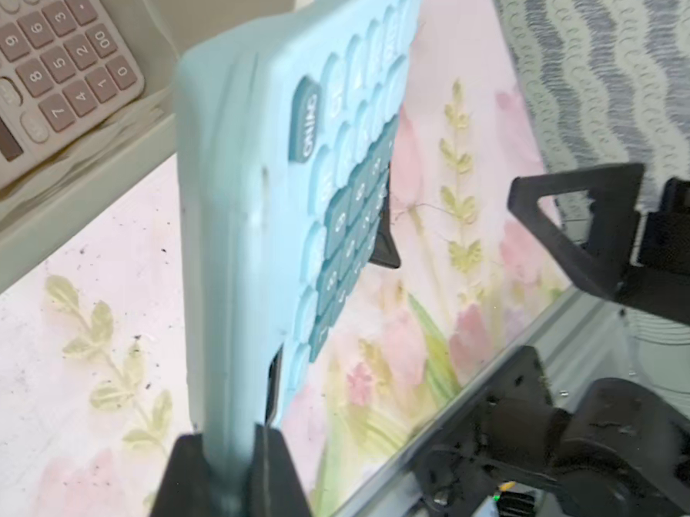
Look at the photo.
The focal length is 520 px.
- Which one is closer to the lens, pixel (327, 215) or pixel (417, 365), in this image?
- Pixel (327, 215)
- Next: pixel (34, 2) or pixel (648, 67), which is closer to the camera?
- Pixel (34, 2)
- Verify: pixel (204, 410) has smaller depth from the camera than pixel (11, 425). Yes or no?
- Yes
